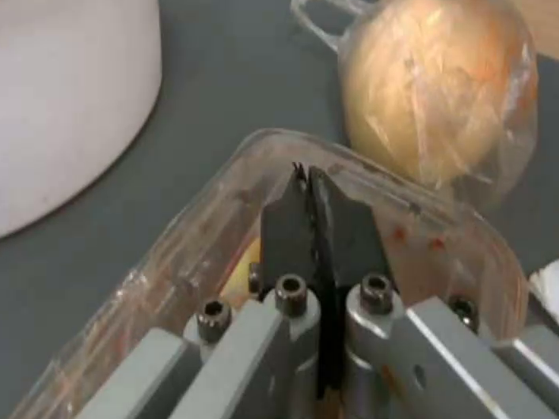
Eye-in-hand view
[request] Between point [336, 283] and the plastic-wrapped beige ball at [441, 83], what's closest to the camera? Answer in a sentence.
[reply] Comparing point [336, 283] with the plastic-wrapped beige ball at [441, 83], the nearer to the camera is point [336, 283].
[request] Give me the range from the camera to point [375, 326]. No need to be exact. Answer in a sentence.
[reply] The depth of point [375, 326] is 88mm.
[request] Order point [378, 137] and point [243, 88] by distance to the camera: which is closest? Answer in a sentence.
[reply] Looking at point [378, 137] and point [243, 88], what sits nearer the lens is point [378, 137].
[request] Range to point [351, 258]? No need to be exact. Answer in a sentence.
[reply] Point [351, 258] appears at a camera distance of 104mm.
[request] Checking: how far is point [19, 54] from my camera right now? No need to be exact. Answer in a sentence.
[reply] The range from the camera to point [19, 54] is 138mm.
